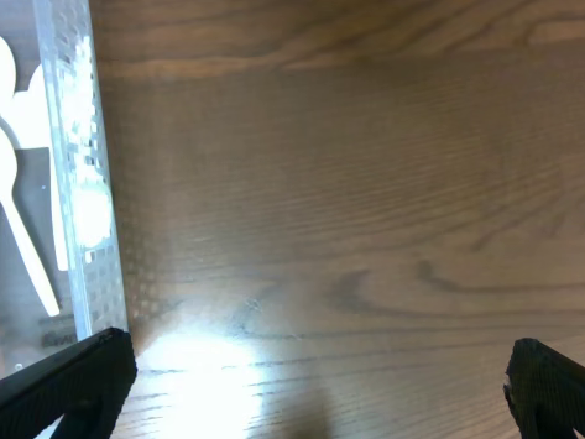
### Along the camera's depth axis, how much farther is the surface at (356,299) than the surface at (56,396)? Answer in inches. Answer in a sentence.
The surface at (356,299) is farther from the camera than the surface at (56,396) by 11.0 inches.

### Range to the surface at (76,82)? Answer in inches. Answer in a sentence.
The distance between the lens and the surface at (76,82) is 11.4 inches.

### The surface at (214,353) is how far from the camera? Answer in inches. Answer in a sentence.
The surface at (214,353) sits 13.8 inches from the camera.

